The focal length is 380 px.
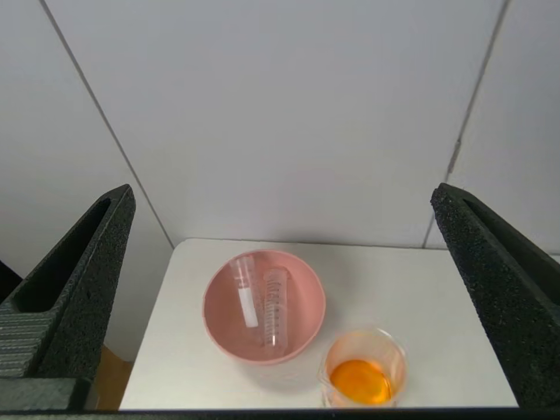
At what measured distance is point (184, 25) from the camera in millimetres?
337

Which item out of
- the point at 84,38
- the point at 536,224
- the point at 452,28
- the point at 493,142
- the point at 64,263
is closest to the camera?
the point at 64,263

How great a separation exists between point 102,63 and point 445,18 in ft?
1.064

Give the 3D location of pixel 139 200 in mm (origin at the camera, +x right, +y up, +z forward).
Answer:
(-208, 13, 543)

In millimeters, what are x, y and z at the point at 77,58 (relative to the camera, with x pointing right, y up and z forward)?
(-208, 156, 370)

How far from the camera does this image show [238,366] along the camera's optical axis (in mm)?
493

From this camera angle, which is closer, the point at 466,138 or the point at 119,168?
the point at 466,138

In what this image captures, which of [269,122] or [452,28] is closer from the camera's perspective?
[452,28]

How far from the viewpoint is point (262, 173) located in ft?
1.573

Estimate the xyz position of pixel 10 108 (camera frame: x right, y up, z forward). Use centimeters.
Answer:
(-32.1, 12.1, 42.4)

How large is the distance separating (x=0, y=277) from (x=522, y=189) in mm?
1002

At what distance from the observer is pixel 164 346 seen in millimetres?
514

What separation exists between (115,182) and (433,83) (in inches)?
16.26

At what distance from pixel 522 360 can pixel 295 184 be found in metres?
0.414

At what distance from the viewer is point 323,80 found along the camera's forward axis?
372 millimetres

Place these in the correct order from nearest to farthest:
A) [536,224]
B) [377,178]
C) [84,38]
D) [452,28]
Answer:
[452,28] < [84,38] < [377,178] < [536,224]

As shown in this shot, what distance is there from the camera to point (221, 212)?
55.1 cm

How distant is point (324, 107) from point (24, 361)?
37.1cm

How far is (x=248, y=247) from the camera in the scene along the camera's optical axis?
1.966 ft

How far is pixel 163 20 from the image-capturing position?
0.335 metres

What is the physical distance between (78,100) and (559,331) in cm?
46.4

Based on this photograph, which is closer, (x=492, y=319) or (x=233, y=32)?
(x=492, y=319)

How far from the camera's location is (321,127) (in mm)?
417
